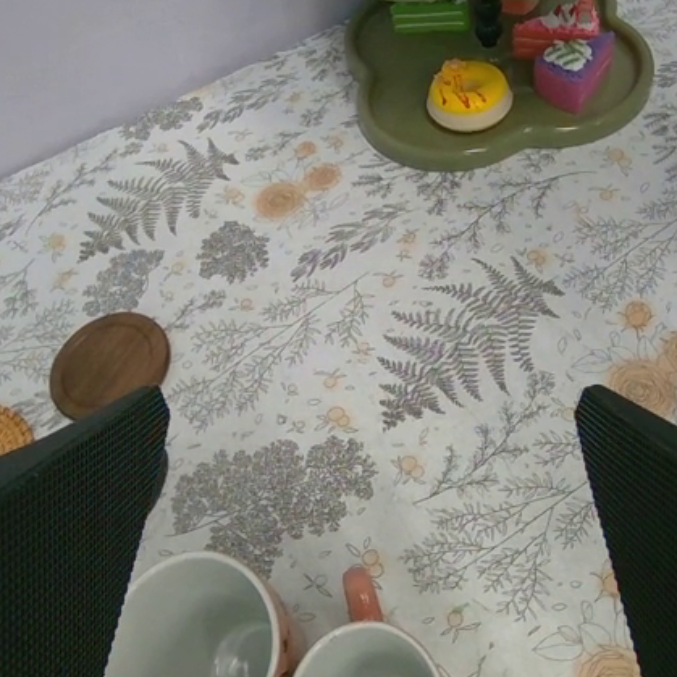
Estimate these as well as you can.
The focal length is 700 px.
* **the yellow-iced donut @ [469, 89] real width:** 6.8 cm
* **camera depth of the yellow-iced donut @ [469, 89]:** 56.3 cm
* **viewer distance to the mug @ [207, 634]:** 36.2 cm
